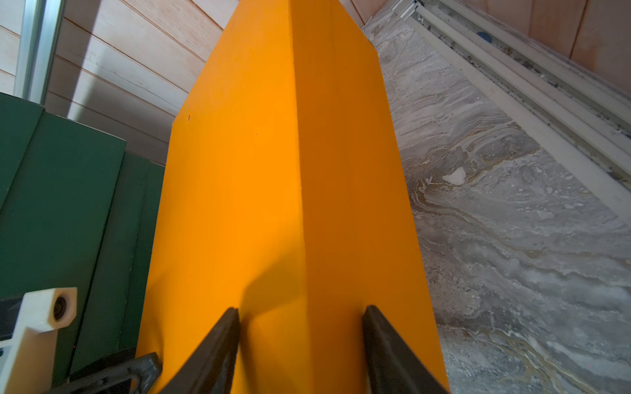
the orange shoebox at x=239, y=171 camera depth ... 124 mm
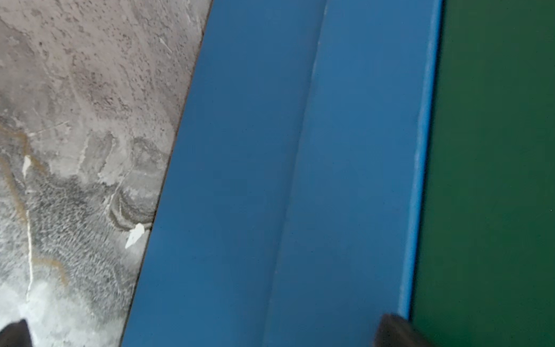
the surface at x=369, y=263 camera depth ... 117 mm
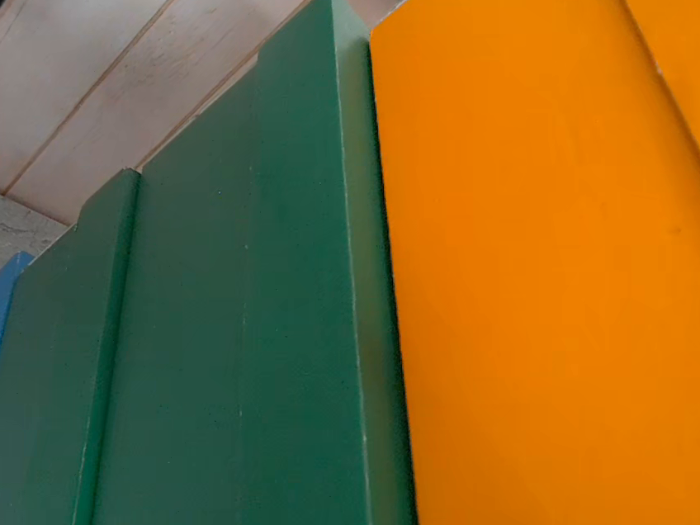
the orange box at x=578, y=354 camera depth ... 117 mm
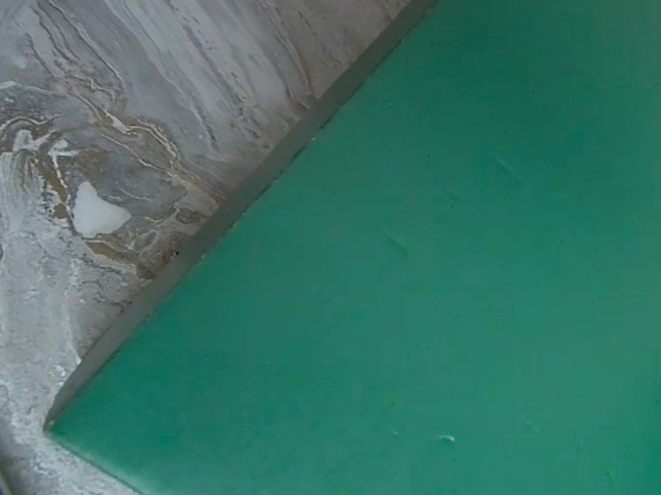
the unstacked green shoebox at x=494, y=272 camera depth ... 194 mm
